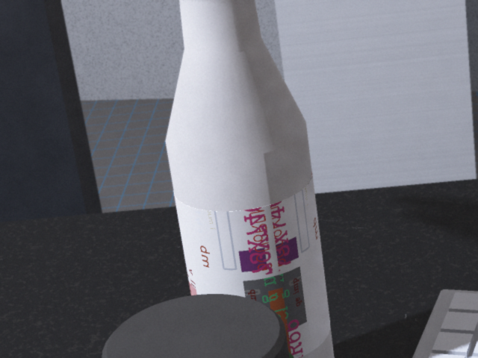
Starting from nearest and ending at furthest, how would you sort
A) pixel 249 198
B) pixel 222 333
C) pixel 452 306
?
pixel 222 333 → pixel 249 198 → pixel 452 306

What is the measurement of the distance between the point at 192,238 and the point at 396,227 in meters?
0.237

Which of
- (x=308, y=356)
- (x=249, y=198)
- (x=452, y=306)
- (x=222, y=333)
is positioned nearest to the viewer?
(x=222, y=333)

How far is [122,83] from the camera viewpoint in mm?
3176

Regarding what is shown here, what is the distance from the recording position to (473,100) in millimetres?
2861

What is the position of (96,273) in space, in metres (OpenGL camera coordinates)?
(-0.083, -0.055, -0.731)

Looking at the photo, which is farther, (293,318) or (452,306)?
(452,306)

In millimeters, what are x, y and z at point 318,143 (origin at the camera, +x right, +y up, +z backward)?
(114, 51, -1779)

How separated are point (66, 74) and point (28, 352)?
115.3 centimetres

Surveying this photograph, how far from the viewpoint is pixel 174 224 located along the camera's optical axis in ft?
2.553

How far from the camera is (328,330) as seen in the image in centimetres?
55.7

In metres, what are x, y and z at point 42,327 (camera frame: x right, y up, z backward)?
(-0.107, -0.081, -0.680)

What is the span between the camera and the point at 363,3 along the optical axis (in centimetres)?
169.2

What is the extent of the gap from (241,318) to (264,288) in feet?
0.207

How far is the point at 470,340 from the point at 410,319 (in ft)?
0.202

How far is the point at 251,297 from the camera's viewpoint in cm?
52.5

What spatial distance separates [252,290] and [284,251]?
0.021 meters

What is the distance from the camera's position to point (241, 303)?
0.471 m

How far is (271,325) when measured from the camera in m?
0.453

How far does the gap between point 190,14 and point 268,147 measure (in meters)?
0.061

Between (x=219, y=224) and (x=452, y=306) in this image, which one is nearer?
(x=219, y=224)

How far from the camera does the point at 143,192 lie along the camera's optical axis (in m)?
2.623
